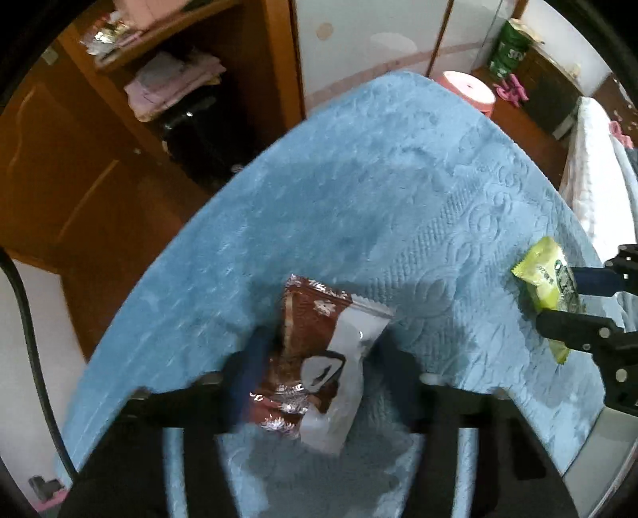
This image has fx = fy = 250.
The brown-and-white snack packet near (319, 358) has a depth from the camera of 10.6 centimeters.
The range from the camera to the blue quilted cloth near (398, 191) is 13.1 centimeters.
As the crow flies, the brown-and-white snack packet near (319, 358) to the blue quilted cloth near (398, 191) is 10.0 centimeters.
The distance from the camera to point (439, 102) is 15.0 centimeters.
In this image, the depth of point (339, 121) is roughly 14.4 centimeters.
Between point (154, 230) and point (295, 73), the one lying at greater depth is point (154, 230).
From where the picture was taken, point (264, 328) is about 11.1 centimeters away.
